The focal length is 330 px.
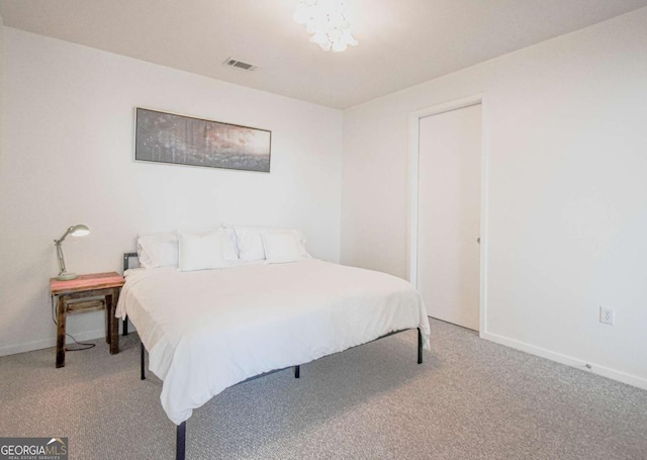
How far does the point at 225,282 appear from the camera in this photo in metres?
2.44

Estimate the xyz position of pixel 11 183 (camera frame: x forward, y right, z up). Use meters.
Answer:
(2.66, -2.50, 0.37)

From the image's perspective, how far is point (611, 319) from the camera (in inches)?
94.7

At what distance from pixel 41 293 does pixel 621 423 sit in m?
4.20

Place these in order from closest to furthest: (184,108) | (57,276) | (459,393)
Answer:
(459,393), (57,276), (184,108)

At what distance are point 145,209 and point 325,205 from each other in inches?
87.4

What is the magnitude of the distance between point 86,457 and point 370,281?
6.07 ft

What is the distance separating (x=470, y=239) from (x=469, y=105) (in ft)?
4.39

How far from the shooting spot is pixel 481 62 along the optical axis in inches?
122

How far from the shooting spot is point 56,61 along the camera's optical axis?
9.18 ft

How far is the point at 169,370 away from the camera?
1445 millimetres

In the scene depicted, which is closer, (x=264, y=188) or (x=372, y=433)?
(x=372, y=433)

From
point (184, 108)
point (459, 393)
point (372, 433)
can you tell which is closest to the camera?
point (372, 433)

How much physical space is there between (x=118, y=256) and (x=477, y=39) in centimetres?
365

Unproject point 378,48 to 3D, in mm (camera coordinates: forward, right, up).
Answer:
(2844, 472, 1558)

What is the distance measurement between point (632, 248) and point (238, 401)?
2.85m

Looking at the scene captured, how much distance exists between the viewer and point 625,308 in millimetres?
2344

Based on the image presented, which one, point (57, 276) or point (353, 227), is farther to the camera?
point (353, 227)

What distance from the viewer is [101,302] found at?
9.17 ft

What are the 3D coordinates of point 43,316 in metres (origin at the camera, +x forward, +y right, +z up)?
(2.83, -2.38, -0.74)

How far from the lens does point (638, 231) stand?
7.50ft

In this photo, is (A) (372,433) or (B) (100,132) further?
(B) (100,132)

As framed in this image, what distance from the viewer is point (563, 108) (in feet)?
8.59
